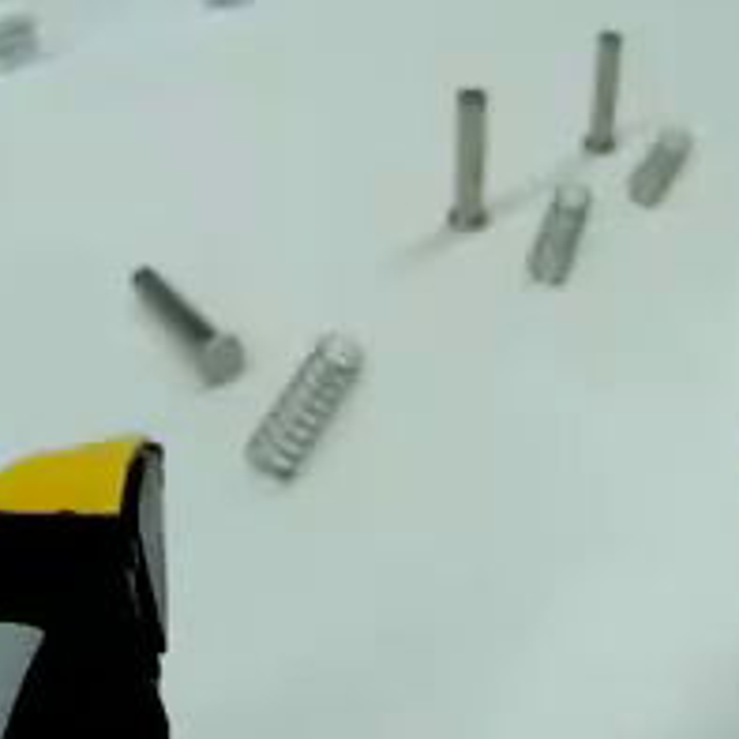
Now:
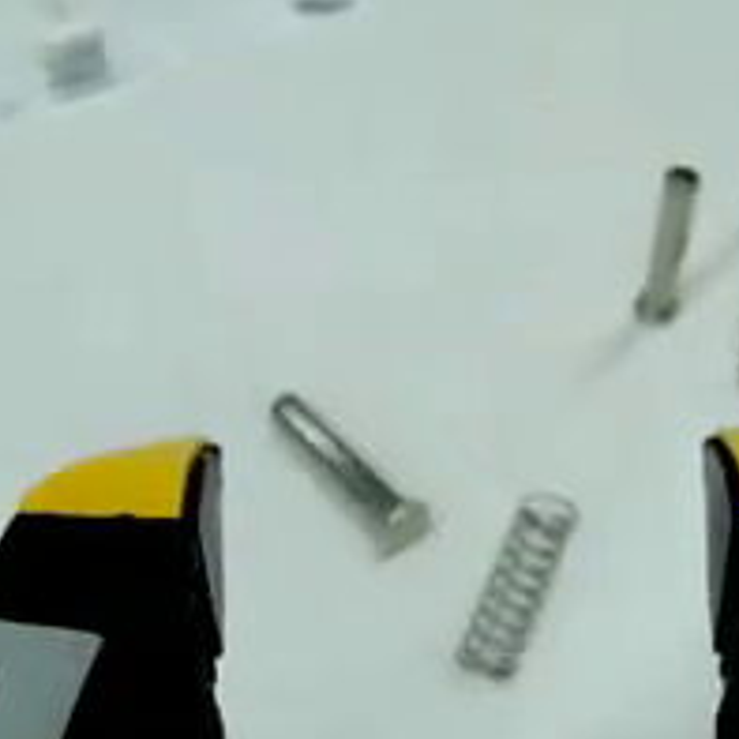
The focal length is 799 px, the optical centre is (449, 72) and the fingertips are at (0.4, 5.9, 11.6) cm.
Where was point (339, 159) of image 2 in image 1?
[224, 114]
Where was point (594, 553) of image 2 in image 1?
[380, 390]
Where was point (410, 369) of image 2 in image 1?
[250, 258]
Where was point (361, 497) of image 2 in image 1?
[183, 334]
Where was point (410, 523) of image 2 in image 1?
[224, 356]
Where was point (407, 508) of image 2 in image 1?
[219, 341]
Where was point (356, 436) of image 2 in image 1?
[188, 293]
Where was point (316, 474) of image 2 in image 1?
[151, 324]
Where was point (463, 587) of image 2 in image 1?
[260, 406]
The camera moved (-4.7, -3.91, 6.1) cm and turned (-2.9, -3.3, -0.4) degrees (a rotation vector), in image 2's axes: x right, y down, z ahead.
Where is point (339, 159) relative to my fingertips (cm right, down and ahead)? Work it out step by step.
Match in image 1: (224, 114)
Lens distortion: small
Without the rotation = (224, 114) rotated by (2.9, 3.3, 0.4) degrees = (273, 72)
Disparity in y = 72 - 159 = -87 px
Pixels from centre = 72 - 72 = 0 px
Depth = (focal length × move down - pixels from centre × move ahead) / disparity = (799 × (-3.91) - 0 × 6.1) / (-87) = (-3124.09 - 0) / (-87) = -3124.09 / (-87) = 35.9 cm
Right of the camera = (x - centre x) × depth / focal length = (339 - 449) × 35.9 / 799 = -4.9 cm
Down from the camera = (y - centre y) × depth / focal length = (159 - 72) × 35.9 / 799 = 3.9 cm
Offset = (right, down, depth) - fingertips = (-4.9, 3.9, 35.9) - (0.4, 5.9, 11.6) = (-5.3, -2.0, 24.3) cm
If I closed now, would that point be between the fingertips? no
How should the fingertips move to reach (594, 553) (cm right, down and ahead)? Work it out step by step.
Match in image 1: (380, 390)
Lens distortion: too large to triangulate
Depth by eye ≈ 18.1 cm
Right of the camera ≈ 3.8 cm
Down from the camera ≈ 12.7 cm
Offset = (right, down, depth) - fingertips = (3.8, 12.7, 18.1) - (0.4, 5.9, 11.6) = (3.4, 6.8, 6.5) cm
If I closed now, would that point be between the fingertips? no
